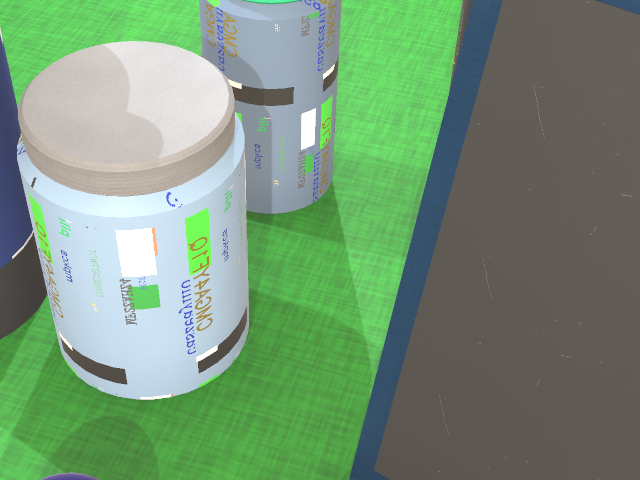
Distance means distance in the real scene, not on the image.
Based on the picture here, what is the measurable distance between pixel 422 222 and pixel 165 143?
0.307 feet

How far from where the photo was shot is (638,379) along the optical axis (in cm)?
31.8

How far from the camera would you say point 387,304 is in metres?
0.482

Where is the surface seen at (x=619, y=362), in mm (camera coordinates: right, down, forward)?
(94, 38, 320)

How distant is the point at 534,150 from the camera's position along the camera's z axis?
0.308 metres

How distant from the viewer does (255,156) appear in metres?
0.491

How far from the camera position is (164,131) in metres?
0.361

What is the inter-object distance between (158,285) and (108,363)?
0.053m

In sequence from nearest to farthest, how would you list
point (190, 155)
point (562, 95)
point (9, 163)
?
point (562, 95) < point (190, 155) < point (9, 163)

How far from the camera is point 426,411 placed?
0.368 m

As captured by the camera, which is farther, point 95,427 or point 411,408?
point 95,427

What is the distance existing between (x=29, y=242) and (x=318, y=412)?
0.482 ft

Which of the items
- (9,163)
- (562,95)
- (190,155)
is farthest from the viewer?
(9,163)

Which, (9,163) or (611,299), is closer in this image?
(611,299)

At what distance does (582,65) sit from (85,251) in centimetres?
18.8

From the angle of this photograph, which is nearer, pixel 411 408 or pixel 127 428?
pixel 411 408

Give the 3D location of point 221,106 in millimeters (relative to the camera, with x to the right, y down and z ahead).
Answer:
(-36, -49, 372)

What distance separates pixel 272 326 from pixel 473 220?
0.543 feet

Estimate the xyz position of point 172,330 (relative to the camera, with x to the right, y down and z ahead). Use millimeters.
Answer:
(-58, 36, 404)

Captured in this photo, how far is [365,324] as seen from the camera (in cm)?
47.3

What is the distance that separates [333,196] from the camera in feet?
1.757

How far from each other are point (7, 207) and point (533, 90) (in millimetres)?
231

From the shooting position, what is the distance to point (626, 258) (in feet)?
1.002
